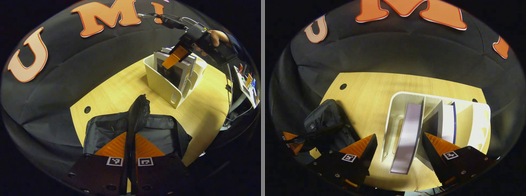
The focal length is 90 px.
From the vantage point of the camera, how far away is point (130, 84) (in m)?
0.516

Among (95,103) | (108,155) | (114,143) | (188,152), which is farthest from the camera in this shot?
(95,103)

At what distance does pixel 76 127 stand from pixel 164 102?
516 millimetres

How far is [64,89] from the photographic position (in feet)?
1.164

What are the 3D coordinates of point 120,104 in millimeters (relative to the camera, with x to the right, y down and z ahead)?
(-52, 36, 453)

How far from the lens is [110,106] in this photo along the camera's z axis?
0.454m

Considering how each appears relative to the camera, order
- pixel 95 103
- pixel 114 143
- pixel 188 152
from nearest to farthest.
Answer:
1. pixel 114 143
2. pixel 188 152
3. pixel 95 103

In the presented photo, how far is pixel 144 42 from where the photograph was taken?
0.477 meters

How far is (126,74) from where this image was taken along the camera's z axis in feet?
1.852

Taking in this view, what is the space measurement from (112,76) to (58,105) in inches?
15.98

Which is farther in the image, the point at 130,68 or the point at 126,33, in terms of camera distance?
the point at 130,68

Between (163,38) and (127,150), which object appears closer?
(127,150)

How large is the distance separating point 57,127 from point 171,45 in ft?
4.097

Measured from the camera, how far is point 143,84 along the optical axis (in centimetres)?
49.6

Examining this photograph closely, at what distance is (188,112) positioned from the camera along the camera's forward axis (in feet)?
1.137

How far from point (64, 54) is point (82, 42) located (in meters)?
0.099

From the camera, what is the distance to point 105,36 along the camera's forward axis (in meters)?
0.312

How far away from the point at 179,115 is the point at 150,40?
592mm

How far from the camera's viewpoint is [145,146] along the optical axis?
9.5 centimetres

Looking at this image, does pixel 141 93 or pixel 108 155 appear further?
pixel 141 93

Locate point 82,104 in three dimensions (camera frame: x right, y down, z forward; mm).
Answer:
(-303, 46, 493)

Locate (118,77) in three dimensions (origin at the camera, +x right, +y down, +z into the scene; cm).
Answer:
(-7.9, -15.8, 56.3)

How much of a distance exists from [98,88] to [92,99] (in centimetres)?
8.8
